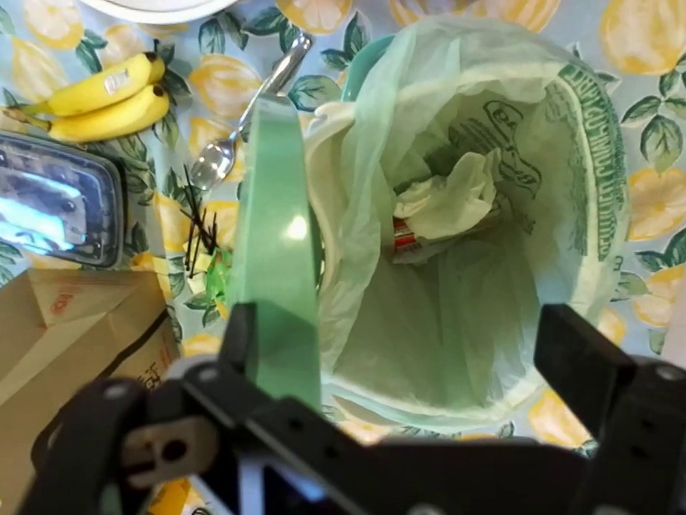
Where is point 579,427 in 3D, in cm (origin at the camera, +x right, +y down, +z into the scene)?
(28.7, 20.8, 66.7)

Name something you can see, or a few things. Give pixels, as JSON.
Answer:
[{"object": "lid", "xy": [279, 251]}]

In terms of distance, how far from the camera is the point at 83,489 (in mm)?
79

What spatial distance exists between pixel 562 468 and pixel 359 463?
3.7 centimetres

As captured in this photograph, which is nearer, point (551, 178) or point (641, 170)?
point (551, 178)

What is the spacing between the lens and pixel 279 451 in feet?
0.28

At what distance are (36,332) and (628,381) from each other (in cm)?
66.2

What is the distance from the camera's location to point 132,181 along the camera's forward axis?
618 millimetres

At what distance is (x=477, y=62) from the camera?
30.9cm

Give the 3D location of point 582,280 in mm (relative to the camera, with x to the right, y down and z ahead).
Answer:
(158, 15, 362)

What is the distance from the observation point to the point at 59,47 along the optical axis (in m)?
0.57

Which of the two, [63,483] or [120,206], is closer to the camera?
[63,483]

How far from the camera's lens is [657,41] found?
477mm

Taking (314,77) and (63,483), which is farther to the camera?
(314,77)

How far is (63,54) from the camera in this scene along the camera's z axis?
569mm

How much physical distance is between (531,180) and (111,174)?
1.432 ft

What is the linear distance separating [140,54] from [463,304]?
393 millimetres

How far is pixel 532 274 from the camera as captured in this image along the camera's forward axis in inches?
17.26
